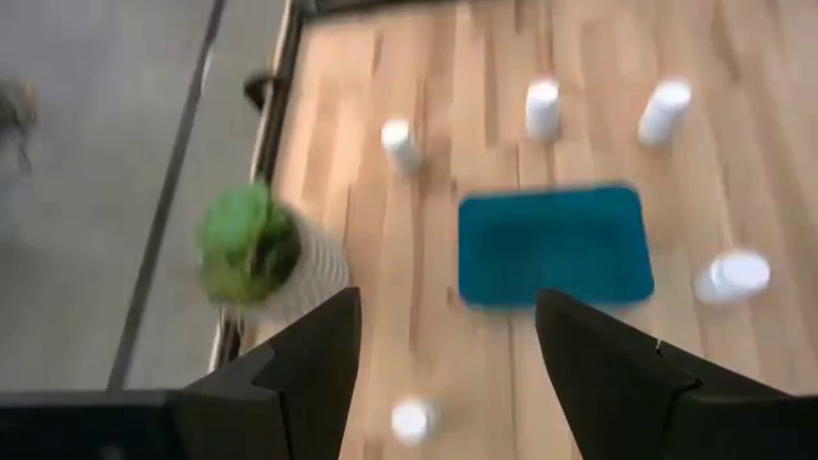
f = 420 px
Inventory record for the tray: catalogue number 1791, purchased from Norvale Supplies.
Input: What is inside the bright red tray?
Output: The tray is teal, not red, and appears empty.
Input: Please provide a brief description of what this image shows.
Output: A dark two-fingered gripper is positioned above a wooden surface that holds a teal tray, several white cylindrical objects and a green plant in a pale ribbed pot.
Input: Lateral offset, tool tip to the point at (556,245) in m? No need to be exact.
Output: right: 0.16
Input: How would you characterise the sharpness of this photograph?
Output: The image is noticeably blurred, and fine details are lost.
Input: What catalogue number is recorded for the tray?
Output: Catalogue number 1791.
